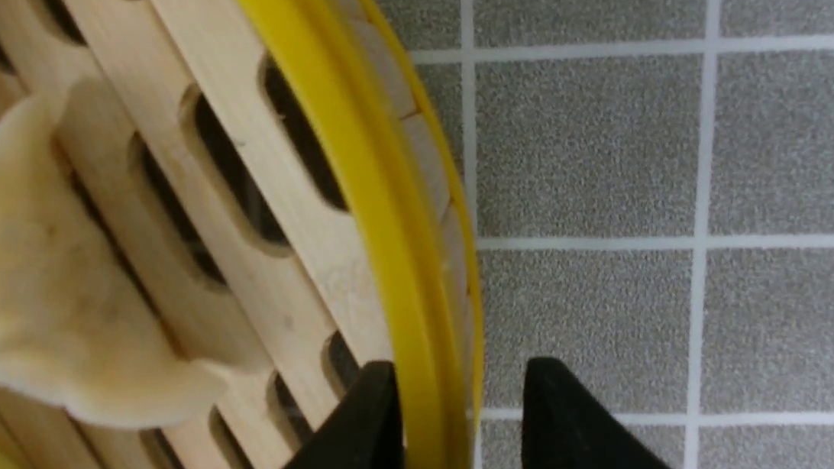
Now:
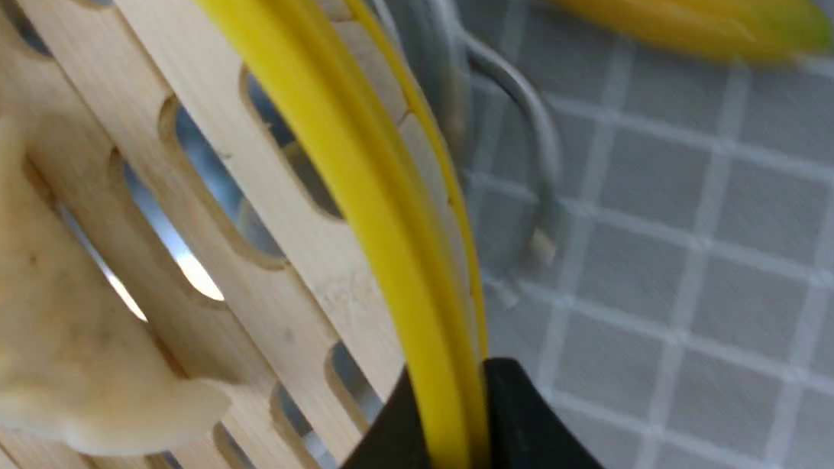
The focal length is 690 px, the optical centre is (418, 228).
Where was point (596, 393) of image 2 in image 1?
out of view
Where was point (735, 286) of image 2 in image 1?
out of view
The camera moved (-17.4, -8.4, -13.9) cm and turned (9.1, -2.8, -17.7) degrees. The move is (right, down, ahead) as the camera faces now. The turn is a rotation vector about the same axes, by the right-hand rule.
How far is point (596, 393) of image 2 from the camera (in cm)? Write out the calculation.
Match in image 1: out of view, so can't triangulate
Depth ≈ 26.6 cm
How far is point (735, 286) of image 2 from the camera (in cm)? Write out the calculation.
Match in image 1: out of view, so can't triangulate
Depth ≈ 25.5 cm
